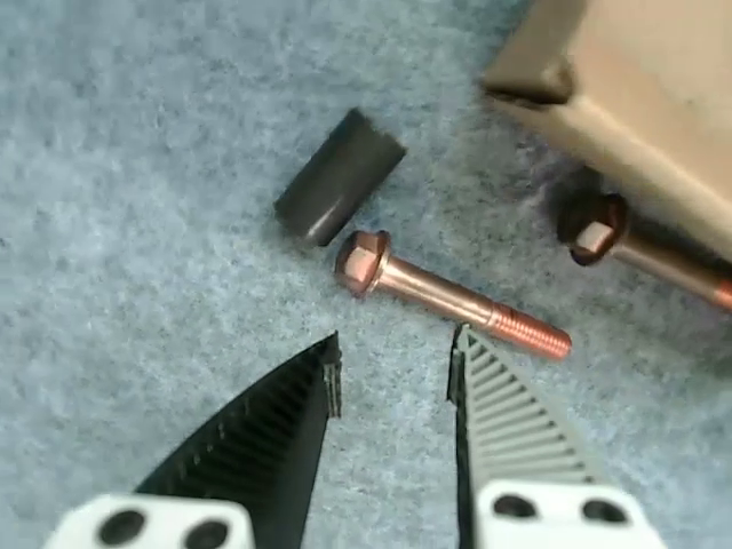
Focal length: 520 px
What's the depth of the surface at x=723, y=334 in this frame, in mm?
159

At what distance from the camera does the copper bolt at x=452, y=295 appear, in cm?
14.7

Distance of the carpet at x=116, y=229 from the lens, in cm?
14.6

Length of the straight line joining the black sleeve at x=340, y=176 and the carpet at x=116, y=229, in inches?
2.7

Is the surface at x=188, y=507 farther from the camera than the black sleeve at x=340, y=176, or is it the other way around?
black sleeve at x=340, y=176

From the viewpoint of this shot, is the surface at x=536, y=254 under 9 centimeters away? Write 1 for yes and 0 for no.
0

